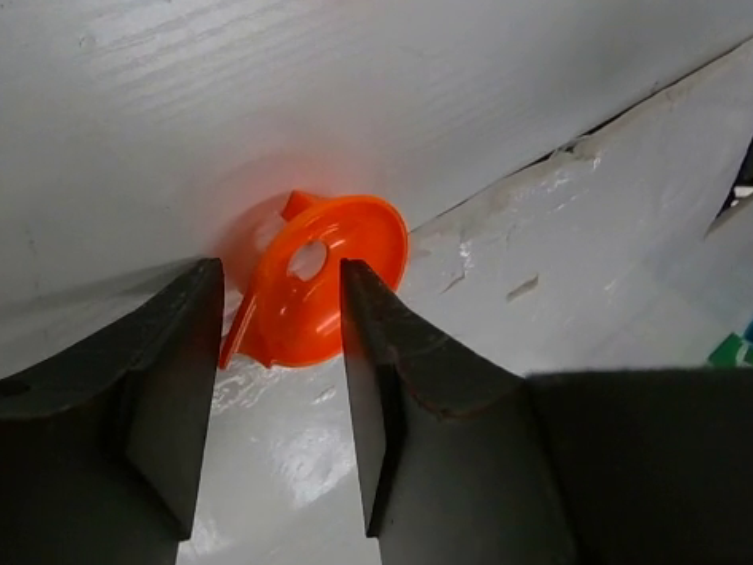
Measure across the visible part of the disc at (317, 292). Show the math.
Actual size: about 4.9 cm
Endpoints: (280, 367), (367, 195)
Size in pixels = sqrt((367 - 280)^2 + (367 - 195)^2) = 193 px
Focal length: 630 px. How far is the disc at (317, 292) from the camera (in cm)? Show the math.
Distance from the camera = focal length * actual size / size in pixels = 630 * 4.9 / 193 = 16.0 cm
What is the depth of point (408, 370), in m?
0.080
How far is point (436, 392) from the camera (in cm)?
7.0
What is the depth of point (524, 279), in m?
0.242
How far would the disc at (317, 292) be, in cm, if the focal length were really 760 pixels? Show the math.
Distance from the camera = focal length * actual size / size in pixels = 760 * 4.9 / 193 = 19.3 cm
